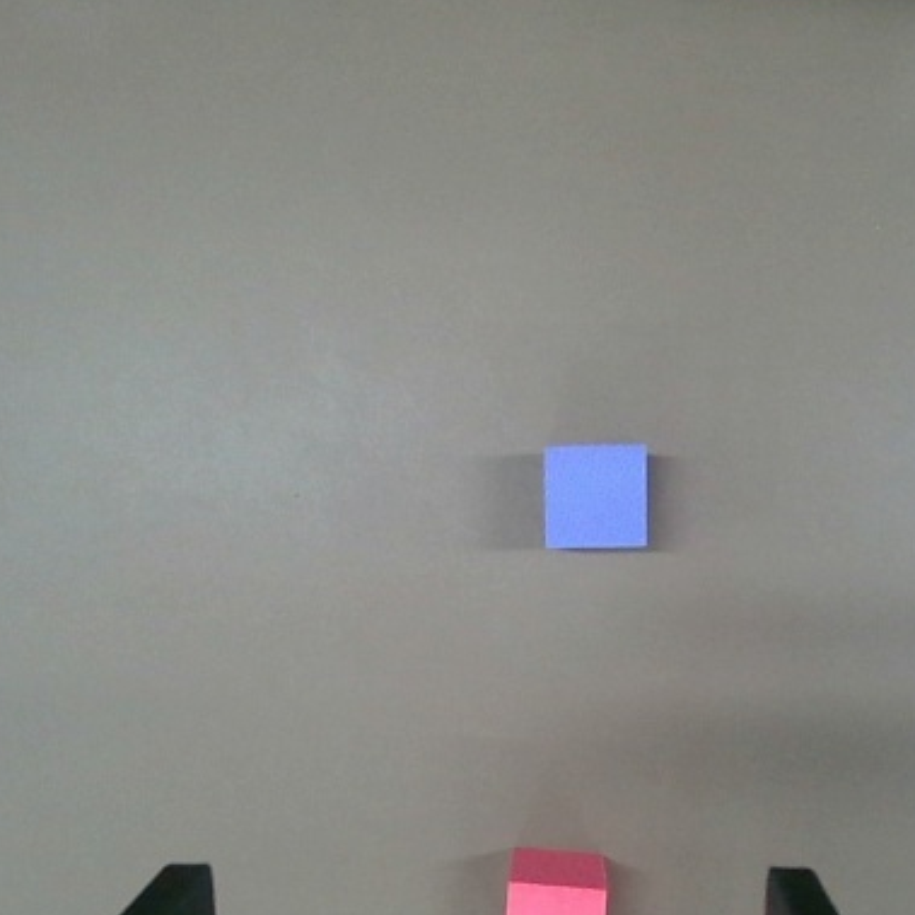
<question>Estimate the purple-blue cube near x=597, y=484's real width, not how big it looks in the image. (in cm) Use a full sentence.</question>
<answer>To fit around the purple-blue cube near x=597, y=484, the fingers should spread 5.9 centimetres.</answer>
